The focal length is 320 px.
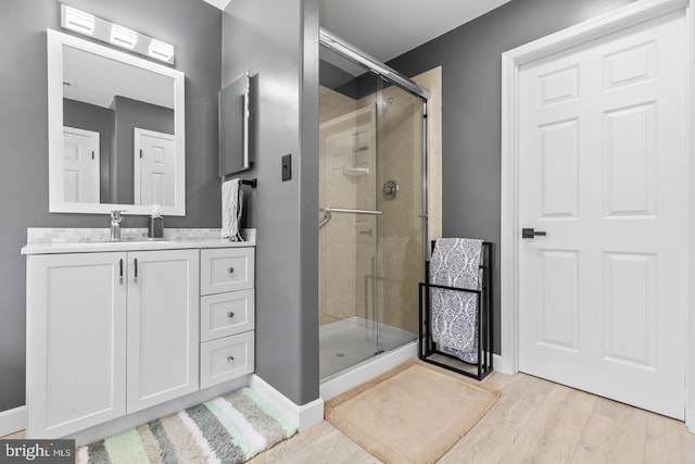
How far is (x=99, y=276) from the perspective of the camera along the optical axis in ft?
4.43

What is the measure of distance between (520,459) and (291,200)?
1.50 m

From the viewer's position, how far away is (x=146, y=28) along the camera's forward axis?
6.24 feet

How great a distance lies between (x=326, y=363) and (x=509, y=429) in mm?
967

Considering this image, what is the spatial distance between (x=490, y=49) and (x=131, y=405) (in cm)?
289

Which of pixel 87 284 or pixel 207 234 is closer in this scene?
pixel 87 284

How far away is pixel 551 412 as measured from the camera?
1635mm

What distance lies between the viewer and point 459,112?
2305mm

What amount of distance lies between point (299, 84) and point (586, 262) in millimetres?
1880

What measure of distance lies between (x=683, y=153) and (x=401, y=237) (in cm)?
158

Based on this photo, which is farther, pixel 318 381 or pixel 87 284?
pixel 318 381

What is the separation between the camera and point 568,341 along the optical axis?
191 centimetres

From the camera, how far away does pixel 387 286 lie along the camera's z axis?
2.41m

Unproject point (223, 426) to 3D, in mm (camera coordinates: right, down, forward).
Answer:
(-582, 910, 1482)

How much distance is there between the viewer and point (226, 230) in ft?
6.23

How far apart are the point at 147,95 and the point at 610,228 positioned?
9.16 ft

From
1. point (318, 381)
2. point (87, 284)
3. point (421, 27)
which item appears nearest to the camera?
point (87, 284)

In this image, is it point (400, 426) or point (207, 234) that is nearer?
point (400, 426)

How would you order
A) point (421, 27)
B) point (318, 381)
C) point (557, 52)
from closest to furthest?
1. point (318, 381)
2. point (557, 52)
3. point (421, 27)

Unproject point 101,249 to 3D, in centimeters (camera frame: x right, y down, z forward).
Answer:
(-105, 7, 135)

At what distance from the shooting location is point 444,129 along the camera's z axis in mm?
2391

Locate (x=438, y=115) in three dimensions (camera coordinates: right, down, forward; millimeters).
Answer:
(696, -891, 2428)

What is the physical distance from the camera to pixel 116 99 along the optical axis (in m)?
1.80
